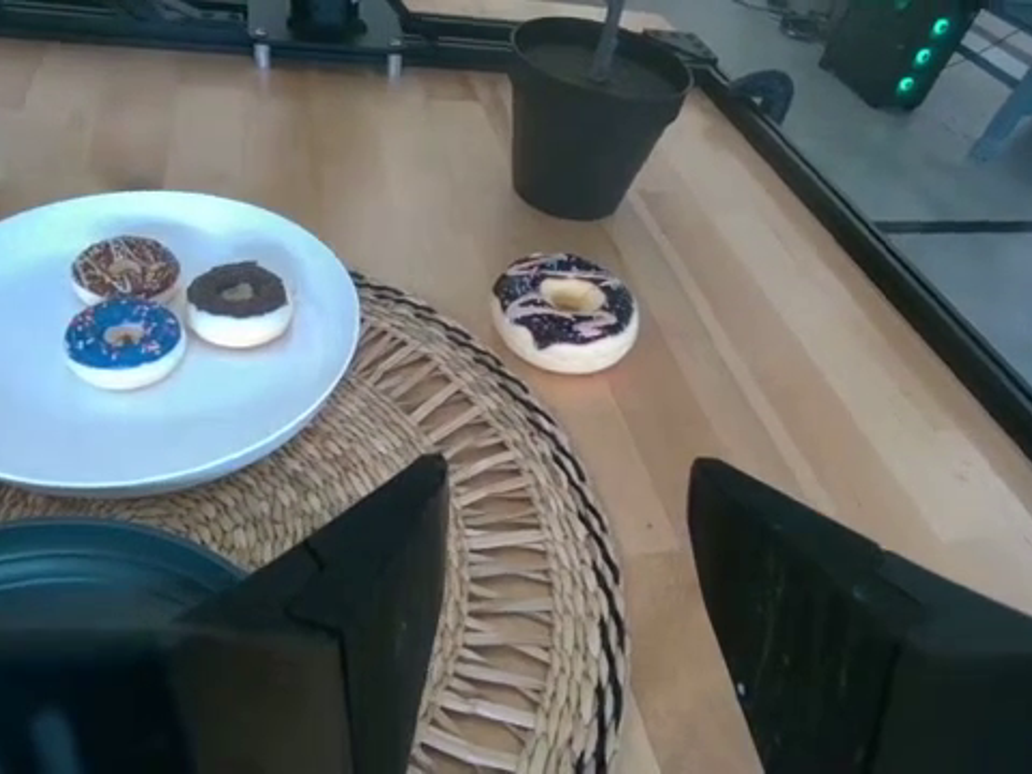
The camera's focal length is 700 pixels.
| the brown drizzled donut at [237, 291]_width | 45 mm |
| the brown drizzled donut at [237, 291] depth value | 341 mm |
